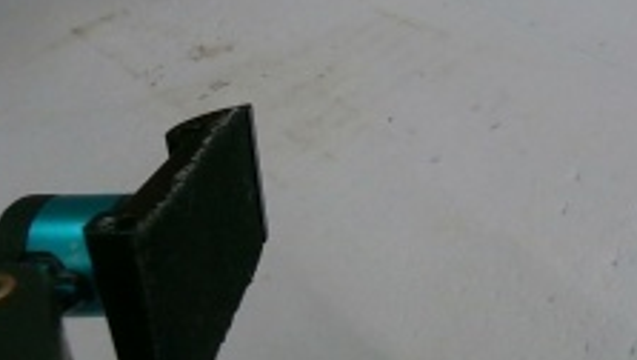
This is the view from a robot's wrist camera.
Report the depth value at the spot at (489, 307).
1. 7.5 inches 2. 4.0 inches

1

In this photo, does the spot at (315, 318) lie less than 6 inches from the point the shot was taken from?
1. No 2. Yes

1

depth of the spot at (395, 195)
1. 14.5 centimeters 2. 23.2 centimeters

2

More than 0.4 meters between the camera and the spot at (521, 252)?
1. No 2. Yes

1

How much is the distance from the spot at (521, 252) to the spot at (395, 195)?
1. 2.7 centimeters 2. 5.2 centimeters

2

